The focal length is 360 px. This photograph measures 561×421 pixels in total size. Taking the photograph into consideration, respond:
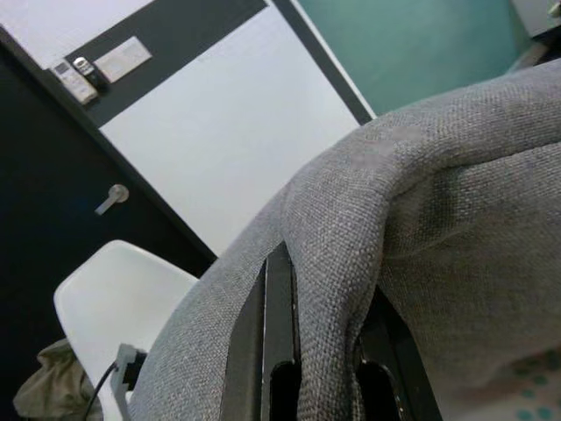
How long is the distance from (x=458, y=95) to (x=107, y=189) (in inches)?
46.47

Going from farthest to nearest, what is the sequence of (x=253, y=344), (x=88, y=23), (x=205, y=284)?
(x=88, y=23) → (x=205, y=284) → (x=253, y=344)

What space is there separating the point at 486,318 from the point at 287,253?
0.218 feet

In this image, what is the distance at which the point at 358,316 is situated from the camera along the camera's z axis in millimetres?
71

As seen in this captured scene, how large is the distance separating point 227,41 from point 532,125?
1359 millimetres

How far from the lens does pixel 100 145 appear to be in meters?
1.098

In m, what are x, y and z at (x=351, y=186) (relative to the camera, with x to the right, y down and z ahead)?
(0.016, -0.004, 0.080)

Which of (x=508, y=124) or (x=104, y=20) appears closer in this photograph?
(x=508, y=124)

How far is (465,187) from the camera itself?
0.276 feet

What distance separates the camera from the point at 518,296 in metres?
0.101

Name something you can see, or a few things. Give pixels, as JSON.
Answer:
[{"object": "white chair", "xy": [115, 299]}]

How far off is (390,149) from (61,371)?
1164 millimetres

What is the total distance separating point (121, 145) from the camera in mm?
1166

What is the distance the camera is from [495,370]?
0.377ft

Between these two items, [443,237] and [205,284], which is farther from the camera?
[205,284]

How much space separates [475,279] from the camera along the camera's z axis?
10.0cm

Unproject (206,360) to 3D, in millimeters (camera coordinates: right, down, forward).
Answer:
(-21, 44, 102)

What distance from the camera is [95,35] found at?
106.5 centimetres
